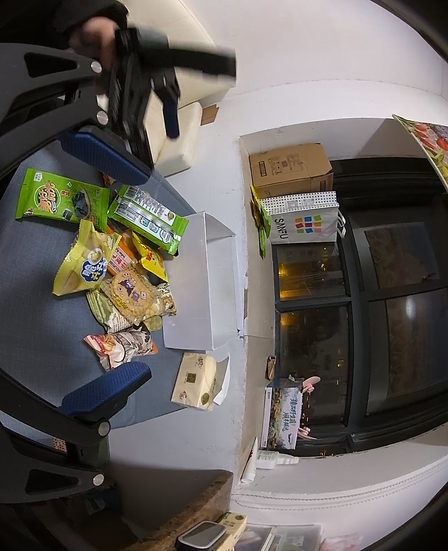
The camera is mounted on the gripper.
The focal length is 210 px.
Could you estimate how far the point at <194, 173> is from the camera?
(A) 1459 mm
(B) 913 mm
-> B
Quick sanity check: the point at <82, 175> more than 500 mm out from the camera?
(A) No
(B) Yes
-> A
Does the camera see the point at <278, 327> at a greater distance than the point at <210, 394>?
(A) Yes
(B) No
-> A
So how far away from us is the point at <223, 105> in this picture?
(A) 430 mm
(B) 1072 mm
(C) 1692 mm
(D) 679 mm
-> B
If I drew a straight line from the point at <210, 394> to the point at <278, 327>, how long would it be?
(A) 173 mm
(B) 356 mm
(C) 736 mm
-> C
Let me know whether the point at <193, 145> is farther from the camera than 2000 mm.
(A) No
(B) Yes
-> A
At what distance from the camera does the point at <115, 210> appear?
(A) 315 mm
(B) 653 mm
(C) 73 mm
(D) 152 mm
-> A
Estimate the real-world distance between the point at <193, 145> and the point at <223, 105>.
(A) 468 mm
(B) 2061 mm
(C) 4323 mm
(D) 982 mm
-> A
